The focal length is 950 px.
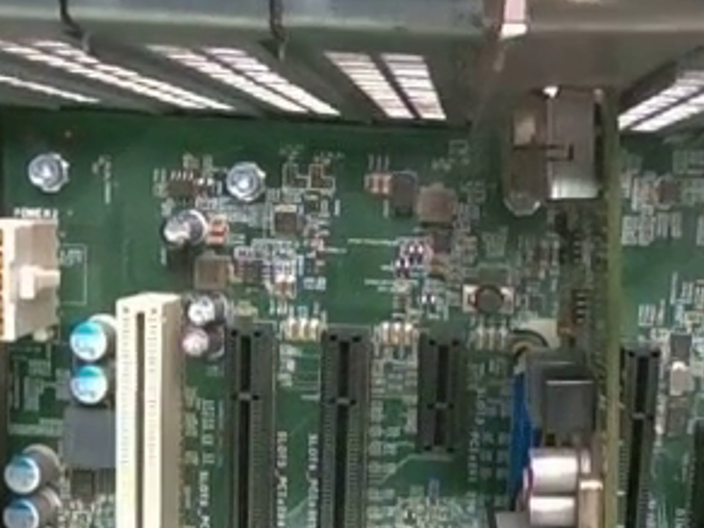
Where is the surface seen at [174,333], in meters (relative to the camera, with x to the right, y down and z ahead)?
(-0.036, 0.015, 0.204)

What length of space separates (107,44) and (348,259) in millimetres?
102

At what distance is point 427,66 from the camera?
117mm

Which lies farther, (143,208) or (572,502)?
(143,208)

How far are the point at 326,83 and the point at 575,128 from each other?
0.037 m

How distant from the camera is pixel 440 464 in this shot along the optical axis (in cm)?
20.5

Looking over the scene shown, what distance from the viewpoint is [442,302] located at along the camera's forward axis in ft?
0.667

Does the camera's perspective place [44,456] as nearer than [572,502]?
No

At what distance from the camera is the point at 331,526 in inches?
8.21

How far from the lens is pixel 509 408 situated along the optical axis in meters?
0.202

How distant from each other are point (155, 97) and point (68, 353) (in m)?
0.067

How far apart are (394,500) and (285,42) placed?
0.423ft

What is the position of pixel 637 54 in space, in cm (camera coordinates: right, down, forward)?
(3.1, -2.3, 10.1)

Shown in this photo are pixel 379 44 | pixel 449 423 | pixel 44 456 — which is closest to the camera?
pixel 379 44

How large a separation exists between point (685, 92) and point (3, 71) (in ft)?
0.316

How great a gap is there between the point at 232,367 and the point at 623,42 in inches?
5.13

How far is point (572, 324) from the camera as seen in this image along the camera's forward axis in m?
0.187

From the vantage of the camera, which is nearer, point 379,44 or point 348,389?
point 379,44

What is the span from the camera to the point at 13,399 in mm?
217

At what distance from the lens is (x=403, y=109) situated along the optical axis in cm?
17.2

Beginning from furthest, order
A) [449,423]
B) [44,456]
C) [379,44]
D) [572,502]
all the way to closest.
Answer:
[44,456]
[449,423]
[572,502]
[379,44]

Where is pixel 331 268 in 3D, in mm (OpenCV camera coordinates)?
(-4, 1, 206)

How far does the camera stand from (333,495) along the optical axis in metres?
0.208
